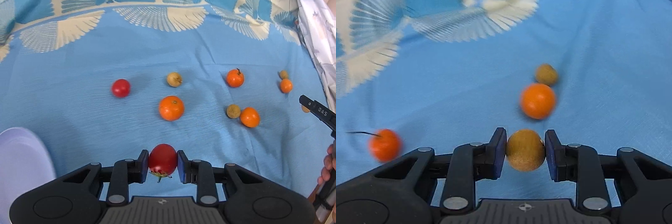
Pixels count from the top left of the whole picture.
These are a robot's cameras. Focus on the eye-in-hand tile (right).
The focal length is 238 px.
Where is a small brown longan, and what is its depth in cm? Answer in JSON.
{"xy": [525, 150], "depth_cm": 12.0}
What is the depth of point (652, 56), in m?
0.30
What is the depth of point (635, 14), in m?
0.40
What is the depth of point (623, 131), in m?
0.22
